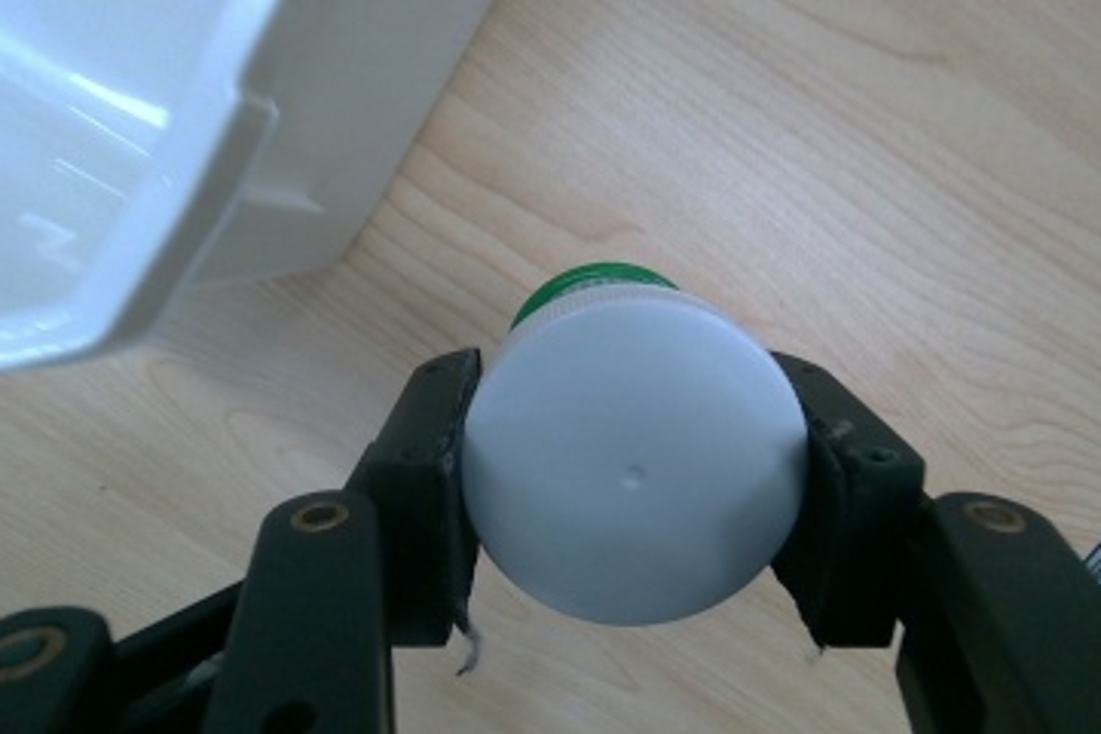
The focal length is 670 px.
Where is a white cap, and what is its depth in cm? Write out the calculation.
Pixel: (637, 423)
Opposite edges: (485, 383), (788, 535)
Size in the image = sqrt((788 - 485)^2 + (535 - 383)^2) = 339 px
True size ≈ 4.1 cm
Distance = focal length * true size / size in the image = 670 * 4.1 / 339 = 8.1 cm
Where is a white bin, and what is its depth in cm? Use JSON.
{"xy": [178, 194], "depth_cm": 8.7}
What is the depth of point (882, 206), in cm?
20.9
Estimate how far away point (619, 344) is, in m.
0.08
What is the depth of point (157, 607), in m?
0.23
